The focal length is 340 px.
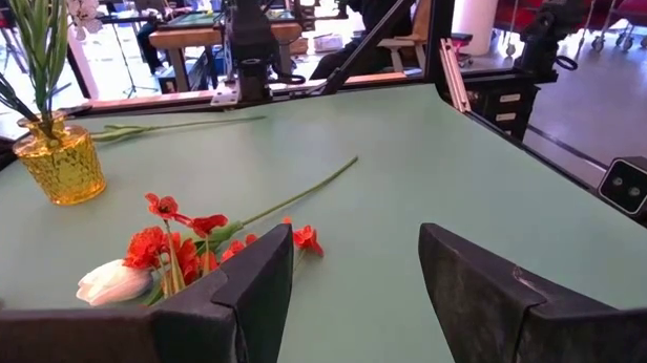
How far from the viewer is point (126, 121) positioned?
60.8cm

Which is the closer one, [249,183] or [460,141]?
[249,183]

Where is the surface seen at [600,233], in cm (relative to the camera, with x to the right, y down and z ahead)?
(26.0, 4.9, 31.5)

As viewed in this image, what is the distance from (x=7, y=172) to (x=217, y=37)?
4.839 ft

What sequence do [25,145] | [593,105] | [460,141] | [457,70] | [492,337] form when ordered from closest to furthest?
[492,337]
[25,145]
[460,141]
[457,70]
[593,105]

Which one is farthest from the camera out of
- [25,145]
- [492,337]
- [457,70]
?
[457,70]

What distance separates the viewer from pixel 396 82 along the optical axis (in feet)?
2.39

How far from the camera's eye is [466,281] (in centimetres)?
7.6

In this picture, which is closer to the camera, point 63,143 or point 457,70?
point 63,143

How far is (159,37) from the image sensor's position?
169.2cm

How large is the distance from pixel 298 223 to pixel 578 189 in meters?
0.31

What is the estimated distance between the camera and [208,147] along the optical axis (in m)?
0.52

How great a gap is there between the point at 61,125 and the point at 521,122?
83.3 centimetres

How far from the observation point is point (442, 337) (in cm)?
23.4

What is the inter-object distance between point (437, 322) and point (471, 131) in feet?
1.18

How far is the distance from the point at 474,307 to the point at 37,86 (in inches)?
17.54

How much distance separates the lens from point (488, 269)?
73mm

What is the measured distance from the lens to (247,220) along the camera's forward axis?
349 millimetres

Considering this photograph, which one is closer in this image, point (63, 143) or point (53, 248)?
point (53, 248)

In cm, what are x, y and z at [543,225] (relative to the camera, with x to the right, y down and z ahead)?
(21.5, 4.3, 32.9)

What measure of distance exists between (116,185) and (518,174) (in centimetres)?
50.3

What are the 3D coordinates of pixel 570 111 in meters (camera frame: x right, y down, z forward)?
(2.095, -0.592, 2.845)

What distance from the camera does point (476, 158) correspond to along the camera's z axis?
445mm
